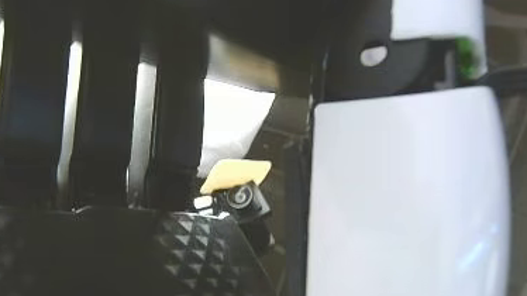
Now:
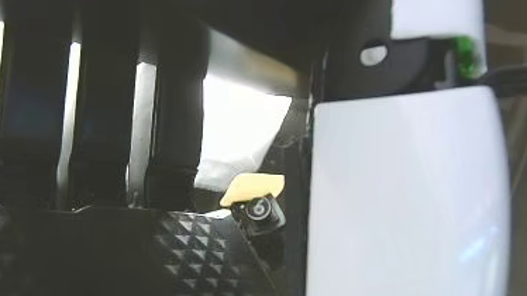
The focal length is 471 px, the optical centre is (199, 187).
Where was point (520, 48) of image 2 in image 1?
[515, 31]
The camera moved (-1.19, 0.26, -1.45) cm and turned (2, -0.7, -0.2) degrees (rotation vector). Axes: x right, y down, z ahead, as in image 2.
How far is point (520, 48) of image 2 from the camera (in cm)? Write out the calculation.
Same point in image 1: (515, 31)
Lens distortion: too large to triangulate
Depth ≈ 197.5 cm
